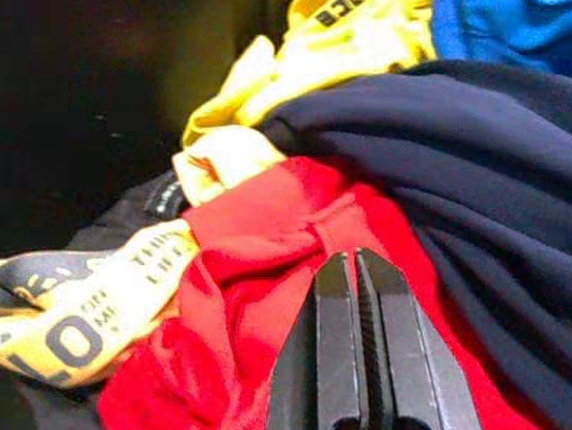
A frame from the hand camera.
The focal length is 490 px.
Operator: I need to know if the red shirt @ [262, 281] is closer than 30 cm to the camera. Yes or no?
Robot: Yes.
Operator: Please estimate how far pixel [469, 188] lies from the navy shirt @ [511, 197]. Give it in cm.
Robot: 1.8 cm.
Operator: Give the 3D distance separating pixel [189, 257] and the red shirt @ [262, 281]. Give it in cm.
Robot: 3.5 cm.
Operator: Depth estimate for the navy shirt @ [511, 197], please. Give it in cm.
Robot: 20.5 cm.
